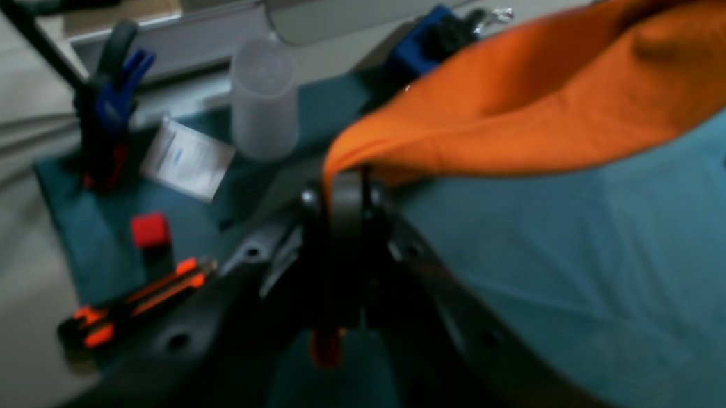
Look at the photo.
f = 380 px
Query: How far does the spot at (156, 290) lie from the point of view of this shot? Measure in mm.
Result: It's about 379 millimetres away.
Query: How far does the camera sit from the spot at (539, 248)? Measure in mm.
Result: The camera is 489 millimetres from the spot at (539, 248).
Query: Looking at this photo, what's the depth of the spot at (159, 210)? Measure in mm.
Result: Looks like 405 millimetres.
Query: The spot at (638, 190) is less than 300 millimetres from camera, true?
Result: no
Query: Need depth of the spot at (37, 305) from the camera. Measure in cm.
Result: The spot at (37, 305) sits about 36.3 centimetres away.
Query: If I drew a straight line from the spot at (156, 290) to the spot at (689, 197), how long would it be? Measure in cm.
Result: Just about 70.1 centimetres.
